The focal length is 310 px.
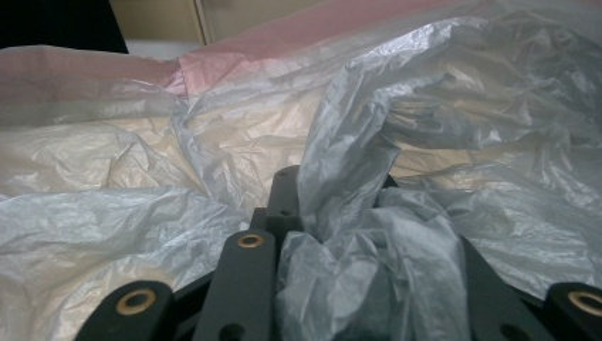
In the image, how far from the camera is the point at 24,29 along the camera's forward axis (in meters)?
1.179

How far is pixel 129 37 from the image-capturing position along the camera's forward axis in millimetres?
1691

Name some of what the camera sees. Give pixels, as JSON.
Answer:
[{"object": "bunched plastic bag", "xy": [213, 142]}]

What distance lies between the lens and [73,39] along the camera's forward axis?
125.6 centimetres

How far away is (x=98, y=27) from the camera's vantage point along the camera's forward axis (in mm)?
1291

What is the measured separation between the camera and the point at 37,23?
118.6cm
